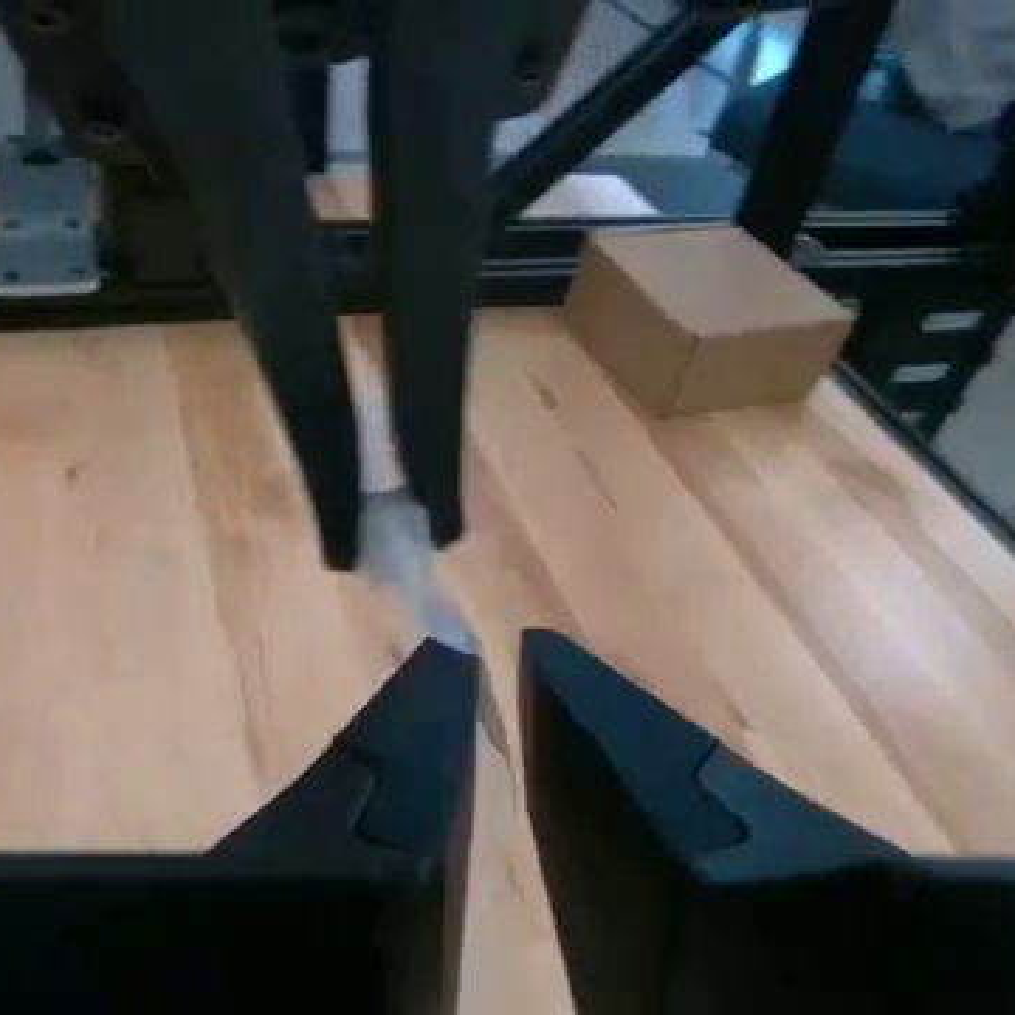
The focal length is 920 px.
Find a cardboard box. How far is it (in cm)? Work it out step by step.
Pixel: (700, 320)
Endpoints: (568, 321), (850, 321)
Size in pixels = 850 − 568 = 282 px
Real size ≈ 14.7 cm
Depth = focal length × real size ÷ size in pixels = 920 × 14.7 ÷ 282 = 48.0 cm
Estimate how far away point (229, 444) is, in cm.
41.2
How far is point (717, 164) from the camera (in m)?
1.832
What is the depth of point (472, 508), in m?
0.402
